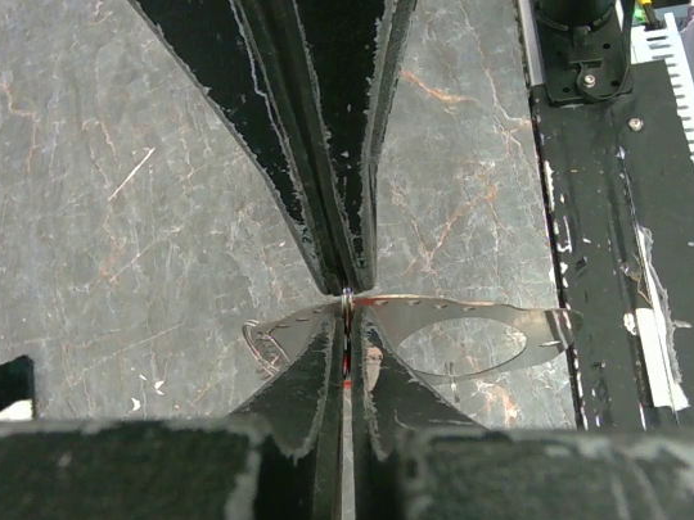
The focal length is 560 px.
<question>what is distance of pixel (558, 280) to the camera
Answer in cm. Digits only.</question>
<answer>42.9</answer>
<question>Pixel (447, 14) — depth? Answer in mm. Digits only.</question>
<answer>539</answer>
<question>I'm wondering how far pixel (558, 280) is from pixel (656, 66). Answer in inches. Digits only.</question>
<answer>8.3</answer>
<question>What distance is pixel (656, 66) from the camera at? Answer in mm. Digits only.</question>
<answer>464</answer>
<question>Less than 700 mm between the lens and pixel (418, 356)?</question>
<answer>yes</answer>
